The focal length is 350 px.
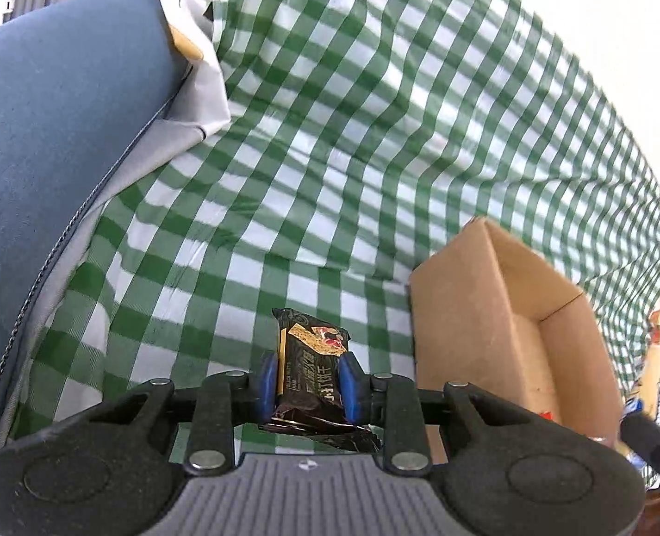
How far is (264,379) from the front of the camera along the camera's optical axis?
0.103m

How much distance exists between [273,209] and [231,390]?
1.049ft

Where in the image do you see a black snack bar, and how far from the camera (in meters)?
(313, 361), 0.146 meters

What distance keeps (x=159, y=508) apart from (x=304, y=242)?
36.3cm

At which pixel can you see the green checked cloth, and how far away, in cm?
(320, 152), 52.2 cm

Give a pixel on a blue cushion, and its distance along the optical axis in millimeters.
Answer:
[42, 152], 149 millimeters

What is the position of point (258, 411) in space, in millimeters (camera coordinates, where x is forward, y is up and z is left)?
(93, -42, 20)

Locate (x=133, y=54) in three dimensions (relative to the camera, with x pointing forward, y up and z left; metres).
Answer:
(0.236, 0.202, 0.180)

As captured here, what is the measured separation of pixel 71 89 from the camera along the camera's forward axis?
16.6 centimetres

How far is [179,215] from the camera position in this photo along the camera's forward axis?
0.326m

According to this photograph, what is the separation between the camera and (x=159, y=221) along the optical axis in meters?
0.309

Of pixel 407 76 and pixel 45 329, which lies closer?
pixel 45 329

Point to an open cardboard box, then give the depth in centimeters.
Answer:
[505,319], 27.5 centimeters

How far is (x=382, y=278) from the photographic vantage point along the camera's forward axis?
42.9 cm

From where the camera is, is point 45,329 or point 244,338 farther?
point 244,338

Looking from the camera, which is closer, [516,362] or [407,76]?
[516,362]

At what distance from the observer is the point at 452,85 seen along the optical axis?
1.606ft

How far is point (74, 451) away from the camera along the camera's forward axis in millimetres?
49

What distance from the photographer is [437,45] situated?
17.63 inches

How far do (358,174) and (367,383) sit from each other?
471mm
